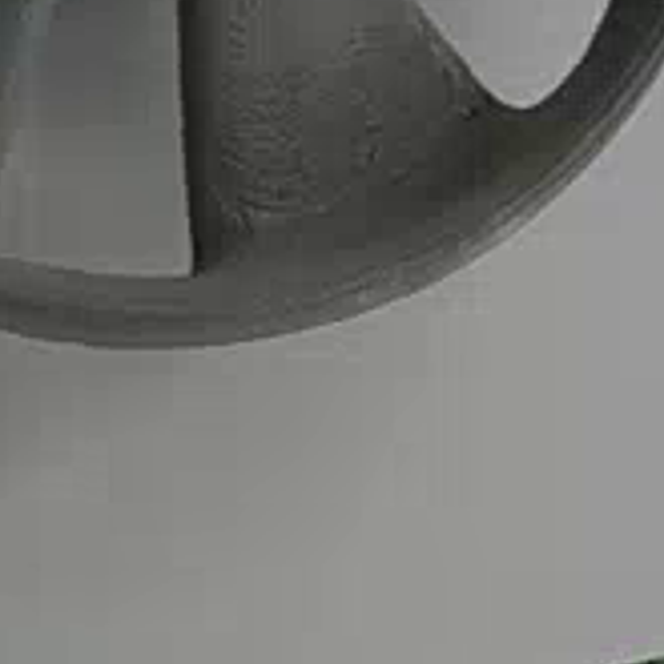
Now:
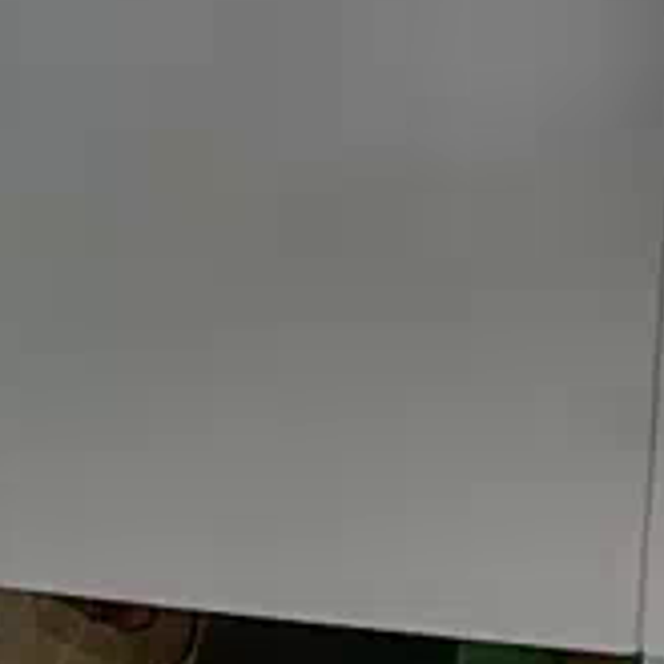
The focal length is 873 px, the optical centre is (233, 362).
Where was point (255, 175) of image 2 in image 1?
out of view
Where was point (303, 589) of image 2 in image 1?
out of view
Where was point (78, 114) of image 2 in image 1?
out of view
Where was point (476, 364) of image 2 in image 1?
out of view
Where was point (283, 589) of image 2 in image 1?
out of view
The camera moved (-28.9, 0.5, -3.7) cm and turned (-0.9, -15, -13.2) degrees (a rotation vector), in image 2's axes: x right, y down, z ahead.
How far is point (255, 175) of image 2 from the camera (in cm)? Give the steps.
In image 1: out of view, so can't triangulate
Estimated depth ≈ 39.4 cm
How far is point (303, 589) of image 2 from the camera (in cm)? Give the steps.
In image 1: out of view, so can't triangulate
Estimated depth ≈ 40.0 cm
